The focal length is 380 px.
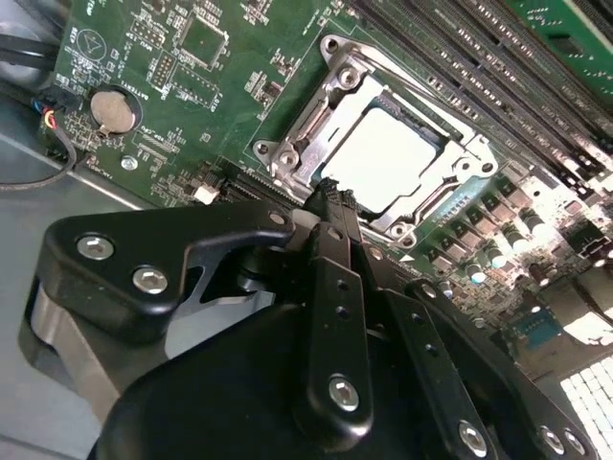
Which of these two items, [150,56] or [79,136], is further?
[79,136]

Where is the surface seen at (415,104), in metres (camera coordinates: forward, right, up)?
(0.167, 0.049, 0.054)

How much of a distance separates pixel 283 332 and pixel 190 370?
0.072 feet

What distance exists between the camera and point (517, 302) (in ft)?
0.77

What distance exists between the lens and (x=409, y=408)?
0.07 metres

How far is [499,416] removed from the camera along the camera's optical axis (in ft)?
0.28

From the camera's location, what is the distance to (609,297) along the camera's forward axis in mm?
199

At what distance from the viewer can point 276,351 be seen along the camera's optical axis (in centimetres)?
7.3

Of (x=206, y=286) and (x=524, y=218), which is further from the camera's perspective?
(x=524, y=218)

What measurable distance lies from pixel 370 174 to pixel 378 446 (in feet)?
0.44

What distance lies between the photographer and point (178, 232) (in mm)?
86

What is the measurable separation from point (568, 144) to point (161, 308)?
187 mm

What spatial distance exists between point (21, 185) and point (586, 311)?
0.921 ft

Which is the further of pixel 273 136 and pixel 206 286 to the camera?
pixel 273 136

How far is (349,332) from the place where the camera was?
0.08 metres

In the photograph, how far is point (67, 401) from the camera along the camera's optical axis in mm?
125

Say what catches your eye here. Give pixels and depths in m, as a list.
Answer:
- cpu cover [337, 85]: 0.161 m
- motherboard [192, 86]: 0.170 m

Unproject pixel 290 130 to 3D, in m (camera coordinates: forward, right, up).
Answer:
(0.174, -0.006, 0.045)
